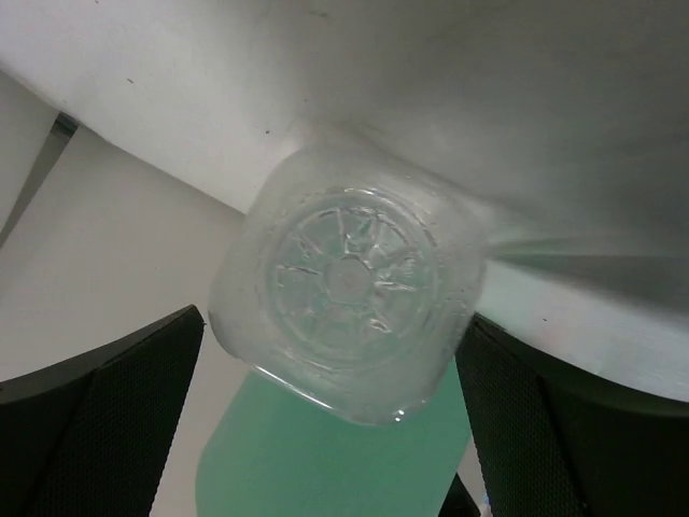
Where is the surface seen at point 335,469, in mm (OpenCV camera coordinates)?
(-7, 156, 321)

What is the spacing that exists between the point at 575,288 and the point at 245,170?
171 mm

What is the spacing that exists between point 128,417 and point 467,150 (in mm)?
96

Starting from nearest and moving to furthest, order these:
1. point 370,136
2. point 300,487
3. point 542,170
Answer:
1. point 542,170
2. point 370,136
3. point 300,487

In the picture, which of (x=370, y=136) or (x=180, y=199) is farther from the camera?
(x=180, y=199)

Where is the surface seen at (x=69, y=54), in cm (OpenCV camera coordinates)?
(-12.0, -9.2, 18.1)

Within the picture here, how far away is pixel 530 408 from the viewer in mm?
86

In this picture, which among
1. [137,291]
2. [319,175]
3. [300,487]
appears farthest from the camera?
[137,291]

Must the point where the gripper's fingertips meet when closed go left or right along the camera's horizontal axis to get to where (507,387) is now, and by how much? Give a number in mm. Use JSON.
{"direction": "right", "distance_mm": 45}

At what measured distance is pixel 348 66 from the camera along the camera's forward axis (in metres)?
0.074

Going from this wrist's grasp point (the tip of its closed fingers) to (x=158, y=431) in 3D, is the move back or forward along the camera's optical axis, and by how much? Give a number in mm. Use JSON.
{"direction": "back", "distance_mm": 35}

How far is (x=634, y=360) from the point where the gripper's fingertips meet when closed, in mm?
149

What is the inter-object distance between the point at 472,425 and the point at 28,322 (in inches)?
28.34

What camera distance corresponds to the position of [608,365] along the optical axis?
236 millimetres

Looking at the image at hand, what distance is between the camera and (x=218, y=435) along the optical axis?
39.5cm

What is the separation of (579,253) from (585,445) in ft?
0.171

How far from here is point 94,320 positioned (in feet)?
2.157

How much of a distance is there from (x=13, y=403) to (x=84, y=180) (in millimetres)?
682

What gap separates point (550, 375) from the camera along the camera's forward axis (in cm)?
8.5

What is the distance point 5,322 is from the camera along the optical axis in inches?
24.37

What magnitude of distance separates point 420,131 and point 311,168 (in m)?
0.046

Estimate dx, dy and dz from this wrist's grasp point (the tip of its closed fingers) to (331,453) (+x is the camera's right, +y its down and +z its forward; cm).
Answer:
(-0.4, 12.7, 17.1)

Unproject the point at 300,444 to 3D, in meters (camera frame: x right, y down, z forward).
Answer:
(-0.033, 0.135, 0.316)

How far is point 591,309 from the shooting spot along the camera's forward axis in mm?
150

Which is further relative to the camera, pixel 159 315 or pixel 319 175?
pixel 159 315

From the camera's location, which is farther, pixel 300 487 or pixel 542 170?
pixel 300 487

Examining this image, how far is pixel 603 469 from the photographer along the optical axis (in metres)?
0.063
